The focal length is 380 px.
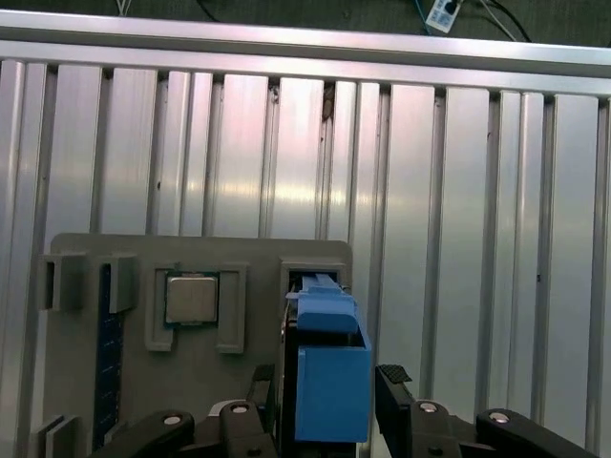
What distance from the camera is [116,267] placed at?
23.6cm

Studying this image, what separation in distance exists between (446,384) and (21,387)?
0.979 ft

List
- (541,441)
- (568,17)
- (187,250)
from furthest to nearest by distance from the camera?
(568,17) > (187,250) > (541,441)

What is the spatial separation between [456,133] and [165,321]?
24.1cm

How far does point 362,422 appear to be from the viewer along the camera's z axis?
0.348 feet

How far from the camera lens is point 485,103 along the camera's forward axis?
0.273 metres

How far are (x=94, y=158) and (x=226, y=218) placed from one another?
0.105 m

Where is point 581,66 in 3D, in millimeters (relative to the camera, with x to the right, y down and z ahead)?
(203, -122, 273)

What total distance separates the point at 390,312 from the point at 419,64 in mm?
182

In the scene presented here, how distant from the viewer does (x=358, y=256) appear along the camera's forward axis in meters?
0.268

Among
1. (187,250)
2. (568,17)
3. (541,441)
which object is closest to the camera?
(541,441)

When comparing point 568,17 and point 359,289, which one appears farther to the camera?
point 568,17

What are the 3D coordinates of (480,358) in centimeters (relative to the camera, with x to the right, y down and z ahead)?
(12.6, 8.9, 26.8)

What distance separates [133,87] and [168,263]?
0.132m

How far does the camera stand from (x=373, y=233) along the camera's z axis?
26.9cm

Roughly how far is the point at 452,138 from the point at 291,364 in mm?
223

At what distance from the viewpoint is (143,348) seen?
256 mm

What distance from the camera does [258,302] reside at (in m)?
0.256

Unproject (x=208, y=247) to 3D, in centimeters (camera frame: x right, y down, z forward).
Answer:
(-6.4, 1.0, 25.8)

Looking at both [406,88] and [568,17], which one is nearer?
[406,88]

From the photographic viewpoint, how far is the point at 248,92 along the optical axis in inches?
10.68

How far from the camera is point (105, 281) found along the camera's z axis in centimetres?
23.4
